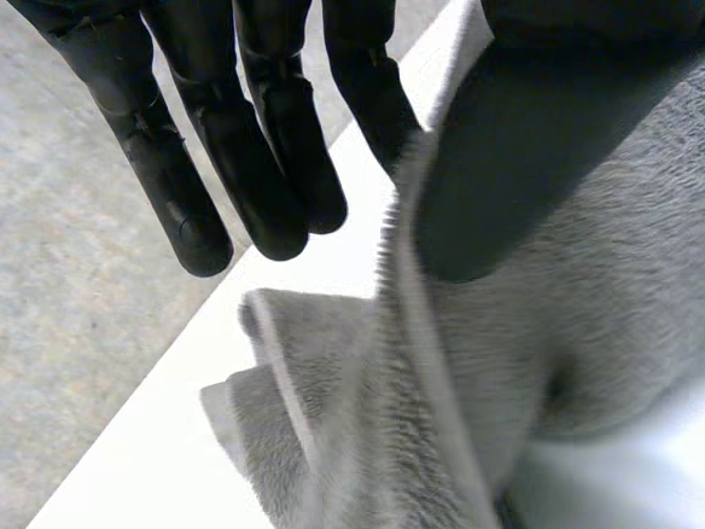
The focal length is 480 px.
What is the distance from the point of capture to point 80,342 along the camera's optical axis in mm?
612

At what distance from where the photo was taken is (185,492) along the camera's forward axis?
0.415 m

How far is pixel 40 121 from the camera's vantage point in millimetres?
568

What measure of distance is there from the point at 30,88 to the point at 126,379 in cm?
39.0

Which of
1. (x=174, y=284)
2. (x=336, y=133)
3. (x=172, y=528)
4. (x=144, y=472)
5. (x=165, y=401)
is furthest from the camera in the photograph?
(x=336, y=133)

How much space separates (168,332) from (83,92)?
33.5 cm

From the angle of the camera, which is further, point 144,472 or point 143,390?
point 143,390

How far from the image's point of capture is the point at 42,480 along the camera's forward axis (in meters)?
0.604

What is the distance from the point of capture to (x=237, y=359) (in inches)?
20.37

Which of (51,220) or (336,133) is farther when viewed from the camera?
(336,133)

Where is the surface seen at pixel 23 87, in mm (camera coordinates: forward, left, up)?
(555, 395, 212)

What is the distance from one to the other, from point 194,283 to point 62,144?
245 millimetres

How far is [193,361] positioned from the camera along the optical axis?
587 mm

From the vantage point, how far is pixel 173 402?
0.549 metres

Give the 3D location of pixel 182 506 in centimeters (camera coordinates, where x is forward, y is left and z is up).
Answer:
(40.5, 14.7, -21.0)

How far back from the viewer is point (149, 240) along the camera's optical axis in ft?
2.120

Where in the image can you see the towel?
(583,335)

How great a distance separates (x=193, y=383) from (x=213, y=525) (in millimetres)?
209
